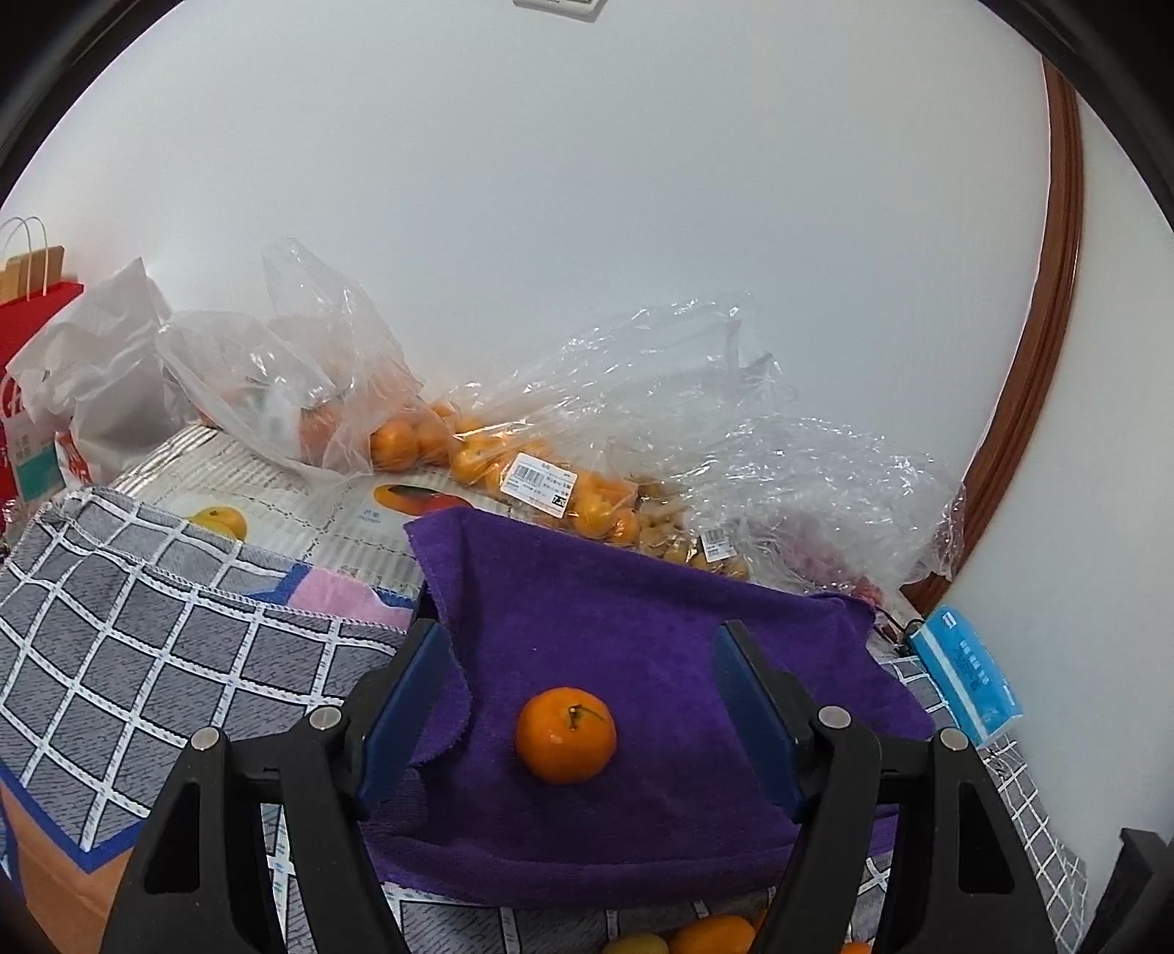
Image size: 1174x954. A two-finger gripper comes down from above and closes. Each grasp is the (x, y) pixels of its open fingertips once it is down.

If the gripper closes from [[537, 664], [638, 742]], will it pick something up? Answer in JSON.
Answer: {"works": false, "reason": "slips"}

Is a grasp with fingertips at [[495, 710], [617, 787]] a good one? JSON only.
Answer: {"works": true}

